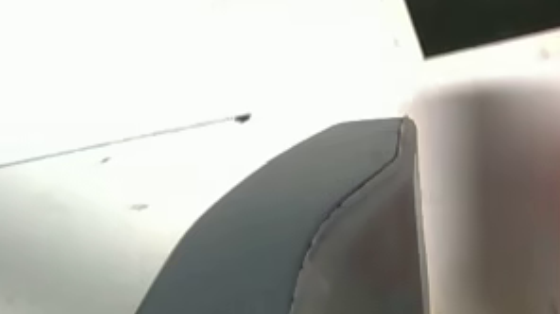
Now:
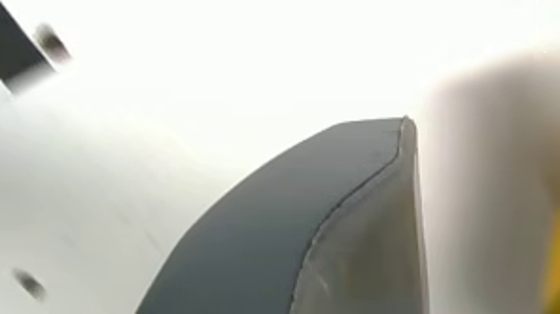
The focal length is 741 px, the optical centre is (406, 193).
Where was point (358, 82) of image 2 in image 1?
hidden
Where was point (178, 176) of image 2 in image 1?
[56, 276]
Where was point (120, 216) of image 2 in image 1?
[6, 294]
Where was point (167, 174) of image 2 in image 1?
[46, 272]
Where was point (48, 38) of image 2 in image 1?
out of view
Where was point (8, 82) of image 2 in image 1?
out of view
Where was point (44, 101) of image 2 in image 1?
out of view
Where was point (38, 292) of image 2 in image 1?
out of view
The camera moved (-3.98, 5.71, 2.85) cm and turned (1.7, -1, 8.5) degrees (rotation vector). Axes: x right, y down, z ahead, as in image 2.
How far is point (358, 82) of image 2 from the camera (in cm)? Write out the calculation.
In image 1: hidden, so can't triangulate
Depth ~ 18.8 cm
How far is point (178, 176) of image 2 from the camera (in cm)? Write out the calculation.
In image 1: (56, 276)
Lens distortion: small
Corrected for the turn = (56, 276) rotated by (-1.7, 1, -8.5) degrees = (88, 347)
Shift in y = 347 - 176 = 171 px
Pixels from centre = 347 - 193 = 154 px
Depth = (focal length * move down - pixels from centre * move ahead) / shift = (741 * 5.71 - 154 * 2.85) / 171 = (4231.11 - 438.9) / 171 = 3792.21 / 171 = 22.2 cm
